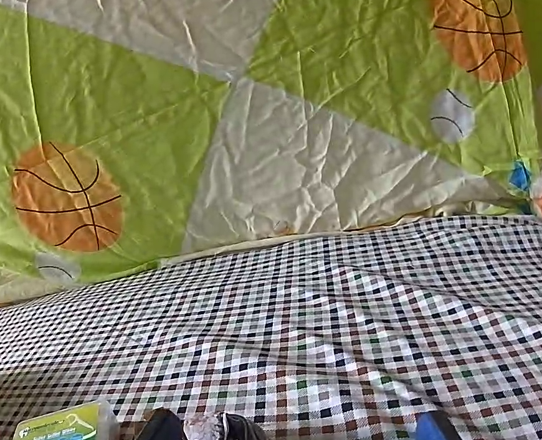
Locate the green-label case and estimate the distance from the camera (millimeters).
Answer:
(61, 439), 177 millimeters

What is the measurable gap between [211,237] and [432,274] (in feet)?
0.869

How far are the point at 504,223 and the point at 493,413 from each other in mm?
294

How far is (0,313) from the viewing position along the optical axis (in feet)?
1.554

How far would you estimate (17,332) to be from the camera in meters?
0.407

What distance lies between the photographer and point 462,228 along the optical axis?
40.8 cm

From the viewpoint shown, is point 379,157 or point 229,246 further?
point 229,246

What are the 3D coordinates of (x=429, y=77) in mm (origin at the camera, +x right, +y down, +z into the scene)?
(182, -181, 412)

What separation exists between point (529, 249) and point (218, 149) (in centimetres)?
36.1

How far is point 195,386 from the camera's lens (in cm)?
24.5

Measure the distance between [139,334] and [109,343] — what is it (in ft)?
0.103

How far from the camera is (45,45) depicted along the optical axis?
37.8 cm

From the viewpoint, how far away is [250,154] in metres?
0.438

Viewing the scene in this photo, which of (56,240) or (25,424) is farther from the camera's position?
(56,240)

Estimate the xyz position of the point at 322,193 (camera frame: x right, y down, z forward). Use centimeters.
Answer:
(6.0, -3.2, 45.1)

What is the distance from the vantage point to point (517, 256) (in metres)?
0.337

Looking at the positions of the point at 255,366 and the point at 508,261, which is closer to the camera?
the point at 255,366

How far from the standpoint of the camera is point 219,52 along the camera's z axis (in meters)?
0.402
